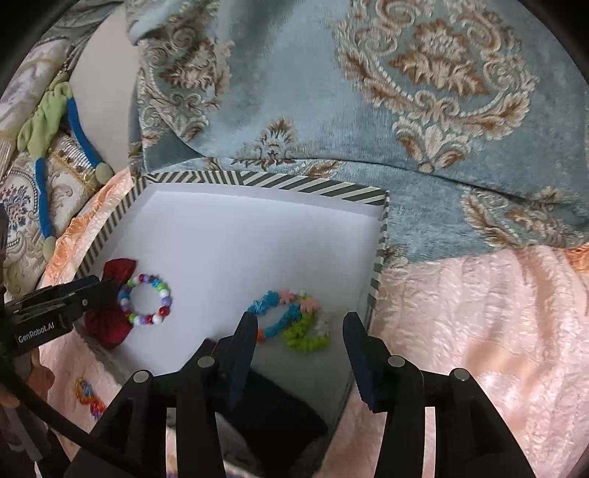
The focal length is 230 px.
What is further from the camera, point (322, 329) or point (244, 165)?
point (244, 165)

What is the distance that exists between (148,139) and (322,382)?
1.274 ft

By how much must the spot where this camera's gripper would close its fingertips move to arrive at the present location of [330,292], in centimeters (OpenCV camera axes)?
(2.5, -1.3, 4.1)

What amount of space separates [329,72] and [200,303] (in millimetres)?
253

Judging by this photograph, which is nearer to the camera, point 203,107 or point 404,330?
point 404,330

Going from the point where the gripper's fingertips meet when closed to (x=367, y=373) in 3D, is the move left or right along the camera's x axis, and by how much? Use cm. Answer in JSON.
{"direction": "right", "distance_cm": 2.4}

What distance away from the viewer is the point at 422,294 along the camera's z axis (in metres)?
0.15

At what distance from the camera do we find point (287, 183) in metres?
0.21

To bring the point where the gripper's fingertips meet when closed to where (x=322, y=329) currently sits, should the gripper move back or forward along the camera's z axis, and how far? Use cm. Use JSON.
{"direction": "forward", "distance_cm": 2.3}

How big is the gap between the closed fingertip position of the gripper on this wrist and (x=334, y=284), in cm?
5.5

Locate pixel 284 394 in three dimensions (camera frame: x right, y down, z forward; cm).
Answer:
(-0.7, 7.5, 11.1)

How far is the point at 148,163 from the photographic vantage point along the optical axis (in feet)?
0.94

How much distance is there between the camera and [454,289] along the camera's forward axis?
153mm

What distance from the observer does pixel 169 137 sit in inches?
10.67

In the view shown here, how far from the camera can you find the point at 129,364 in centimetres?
15.7

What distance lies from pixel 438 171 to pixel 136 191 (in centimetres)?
38.5

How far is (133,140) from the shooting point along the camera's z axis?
27.5 centimetres

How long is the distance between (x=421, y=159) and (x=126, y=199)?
372 mm

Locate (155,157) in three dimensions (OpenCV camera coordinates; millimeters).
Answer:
(-227, -167, 285)

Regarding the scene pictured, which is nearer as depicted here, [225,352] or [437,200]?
[225,352]

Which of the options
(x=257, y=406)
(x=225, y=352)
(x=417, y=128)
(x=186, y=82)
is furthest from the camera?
(x=186, y=82)

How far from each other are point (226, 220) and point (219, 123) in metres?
0.15

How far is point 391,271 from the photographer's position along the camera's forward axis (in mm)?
172

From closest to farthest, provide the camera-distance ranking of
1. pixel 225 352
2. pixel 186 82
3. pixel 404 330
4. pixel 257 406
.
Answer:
pixel 225 352 → pixel 257 406 → pixel 404 330 → pixel 186 82

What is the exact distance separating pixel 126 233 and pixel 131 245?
0.119 ft

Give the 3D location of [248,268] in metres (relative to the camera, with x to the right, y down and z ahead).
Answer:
(-0.042, 0.007, 0.193)

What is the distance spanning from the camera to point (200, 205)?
247mm
